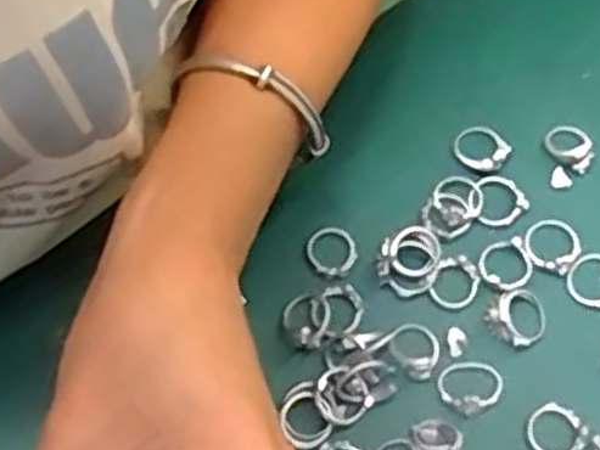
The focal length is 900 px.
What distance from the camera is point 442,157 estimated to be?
37.8cm

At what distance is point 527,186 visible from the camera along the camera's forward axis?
371 mm

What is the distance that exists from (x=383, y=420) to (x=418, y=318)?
43 mm

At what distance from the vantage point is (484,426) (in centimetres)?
33.5

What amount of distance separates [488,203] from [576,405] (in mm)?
86

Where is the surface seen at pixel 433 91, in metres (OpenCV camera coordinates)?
(0.058, -0.058, 0.388)

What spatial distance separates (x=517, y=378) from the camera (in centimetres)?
34.1

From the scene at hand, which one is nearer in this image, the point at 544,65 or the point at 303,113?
the point at 303,113

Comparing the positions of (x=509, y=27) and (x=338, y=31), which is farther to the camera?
(x=509, y=27)

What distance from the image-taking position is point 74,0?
22.9 cm

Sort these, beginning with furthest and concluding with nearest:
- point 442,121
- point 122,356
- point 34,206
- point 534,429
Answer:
1. point 442,121
2. point 534,429
3. point 34,206
4. point 122,356

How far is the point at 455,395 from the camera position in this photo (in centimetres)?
34.0

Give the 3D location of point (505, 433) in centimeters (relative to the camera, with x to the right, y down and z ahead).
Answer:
(7.5, 7.6, 33.5)

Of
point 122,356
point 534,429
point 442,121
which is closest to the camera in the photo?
point 122,356

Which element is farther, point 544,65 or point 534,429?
point 544,65

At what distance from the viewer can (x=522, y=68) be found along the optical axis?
1.293ft

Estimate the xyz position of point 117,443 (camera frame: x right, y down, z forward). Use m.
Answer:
(-0.047, 0.056, 0.236)

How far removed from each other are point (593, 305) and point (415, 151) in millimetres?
94

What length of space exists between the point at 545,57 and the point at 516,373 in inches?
5.69

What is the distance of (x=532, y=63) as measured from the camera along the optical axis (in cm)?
39.5

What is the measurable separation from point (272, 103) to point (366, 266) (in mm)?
88

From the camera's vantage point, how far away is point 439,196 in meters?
0.366

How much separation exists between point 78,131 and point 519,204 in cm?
18.7
